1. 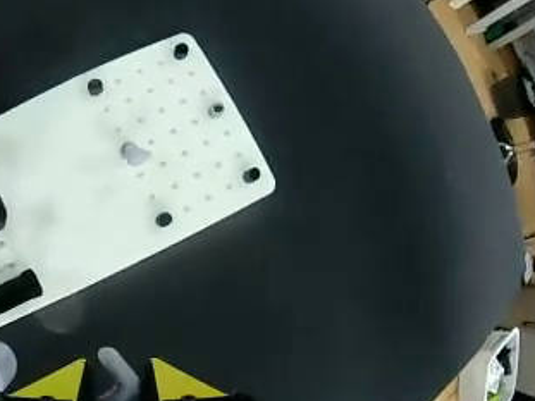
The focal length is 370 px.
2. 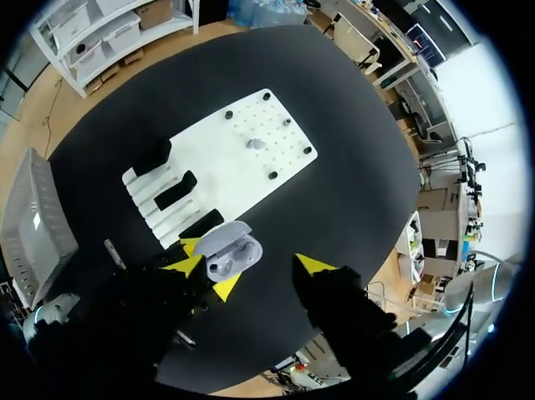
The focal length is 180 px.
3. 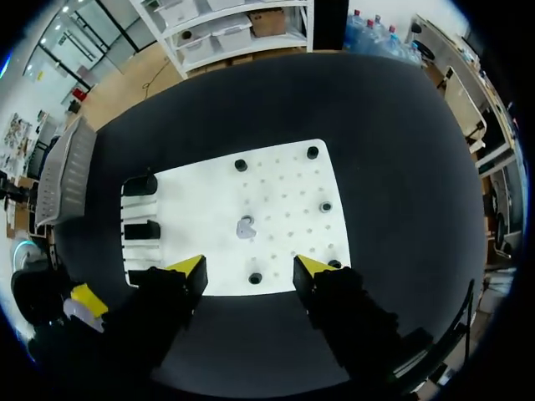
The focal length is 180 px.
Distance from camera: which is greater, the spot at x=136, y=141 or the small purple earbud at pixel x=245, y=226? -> the spot at x=136, y=141
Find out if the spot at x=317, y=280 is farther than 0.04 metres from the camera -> yes
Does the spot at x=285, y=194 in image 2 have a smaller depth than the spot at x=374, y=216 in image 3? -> no
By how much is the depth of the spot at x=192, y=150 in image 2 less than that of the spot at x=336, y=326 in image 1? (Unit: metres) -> 0.080 metres
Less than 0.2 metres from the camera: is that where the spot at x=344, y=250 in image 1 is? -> no
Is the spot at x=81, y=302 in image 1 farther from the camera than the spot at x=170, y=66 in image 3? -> no
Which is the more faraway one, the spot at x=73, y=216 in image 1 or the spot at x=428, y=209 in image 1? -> the spot at x=428, y=209 in image 1
